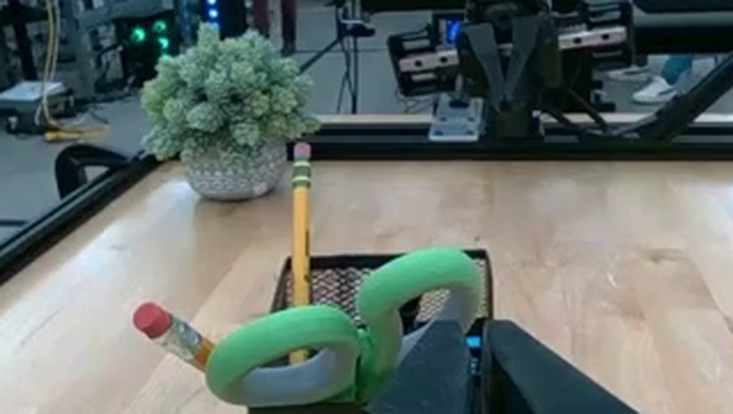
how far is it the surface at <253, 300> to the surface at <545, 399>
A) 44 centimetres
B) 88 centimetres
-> A
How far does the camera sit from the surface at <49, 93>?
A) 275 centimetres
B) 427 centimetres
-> B
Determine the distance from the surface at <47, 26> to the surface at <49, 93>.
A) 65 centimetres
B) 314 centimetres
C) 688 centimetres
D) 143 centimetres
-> A
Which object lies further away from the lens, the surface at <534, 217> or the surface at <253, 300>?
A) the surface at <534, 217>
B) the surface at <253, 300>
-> A
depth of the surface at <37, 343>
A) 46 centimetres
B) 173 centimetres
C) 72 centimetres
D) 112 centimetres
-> A
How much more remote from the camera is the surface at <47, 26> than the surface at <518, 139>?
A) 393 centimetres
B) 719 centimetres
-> A
